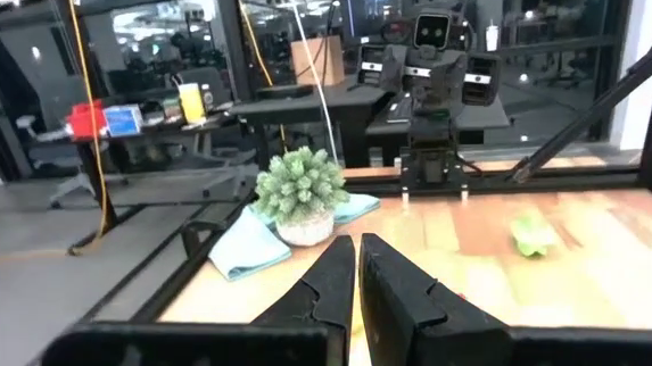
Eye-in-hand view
The image puts the spot at (206, 169) at a depth of twelve feet.
The spot at (420, 241) has a depth from the camera of two feet.
Along the camera's viewing axis, the spot at (353, 142) is three feet out.
Subtracting the depth of the spot at (134, 293) from that of the spot at (154, 21) gives five feet.
Of the spot at (529, 287) and the spot at (75, 99), the more remote from the camera is the spot at (75, 99).
